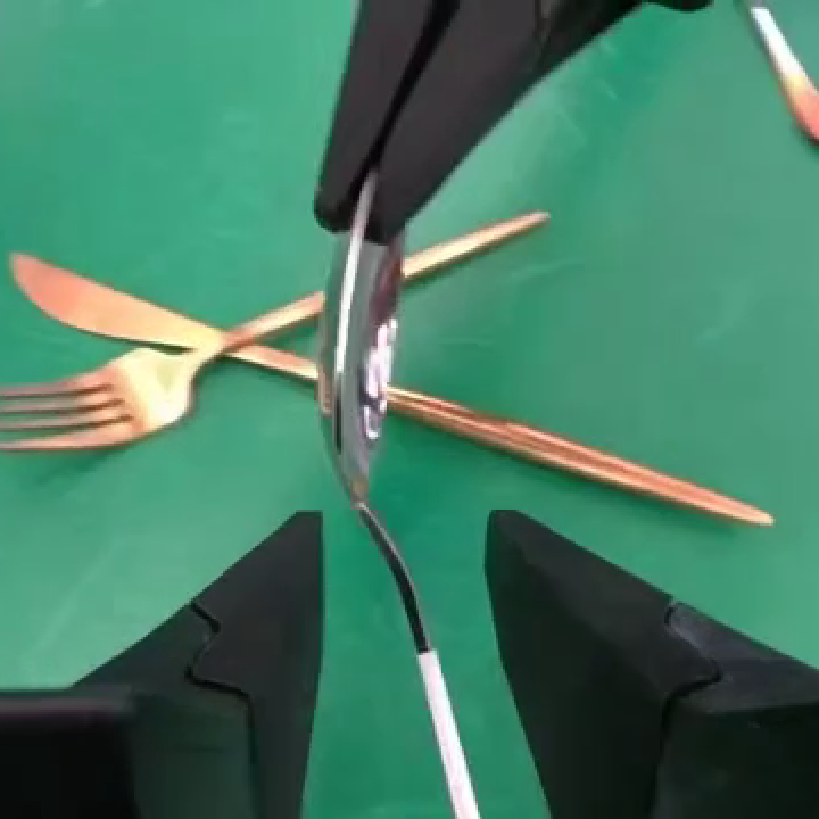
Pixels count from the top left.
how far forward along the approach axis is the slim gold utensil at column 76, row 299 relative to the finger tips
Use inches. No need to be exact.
4
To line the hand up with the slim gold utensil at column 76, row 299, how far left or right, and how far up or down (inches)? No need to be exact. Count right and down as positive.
-3, -1
